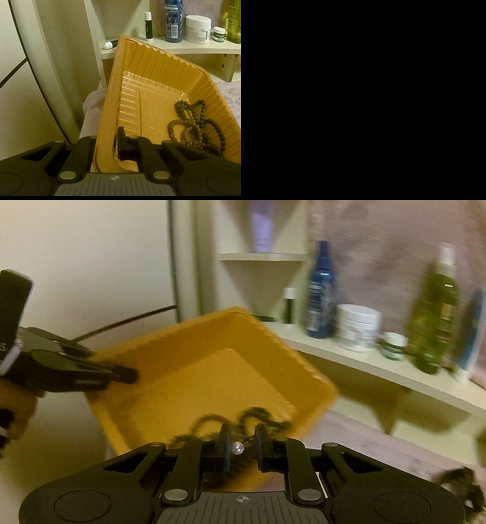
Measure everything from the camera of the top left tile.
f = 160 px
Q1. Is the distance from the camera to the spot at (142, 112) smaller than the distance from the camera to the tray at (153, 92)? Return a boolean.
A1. true

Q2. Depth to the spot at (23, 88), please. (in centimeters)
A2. 36.8cm

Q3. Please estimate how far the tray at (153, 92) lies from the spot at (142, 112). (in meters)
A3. 0.064m

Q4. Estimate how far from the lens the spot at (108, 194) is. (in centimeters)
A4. 5.0cm

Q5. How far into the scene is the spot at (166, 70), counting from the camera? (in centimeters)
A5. 31.7cm

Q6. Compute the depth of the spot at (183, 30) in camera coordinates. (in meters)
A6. 0.339m

